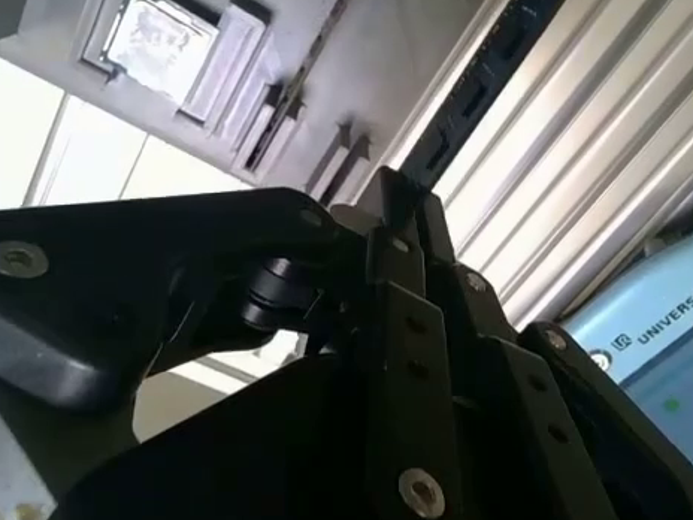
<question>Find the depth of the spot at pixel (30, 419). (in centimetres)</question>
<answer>Roughly 6.8cm.</answer>
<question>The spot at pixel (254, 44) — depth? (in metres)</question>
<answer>Roughly 0.241m.</answer>
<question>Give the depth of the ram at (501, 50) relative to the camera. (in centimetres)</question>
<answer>Roughly 13.3cm.</answer>
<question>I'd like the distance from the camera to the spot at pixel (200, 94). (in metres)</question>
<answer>Roughly 0.251m.</answer>
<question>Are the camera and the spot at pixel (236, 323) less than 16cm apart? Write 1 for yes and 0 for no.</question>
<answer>1</answer>
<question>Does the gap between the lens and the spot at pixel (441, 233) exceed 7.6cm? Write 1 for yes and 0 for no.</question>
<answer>1</answer>
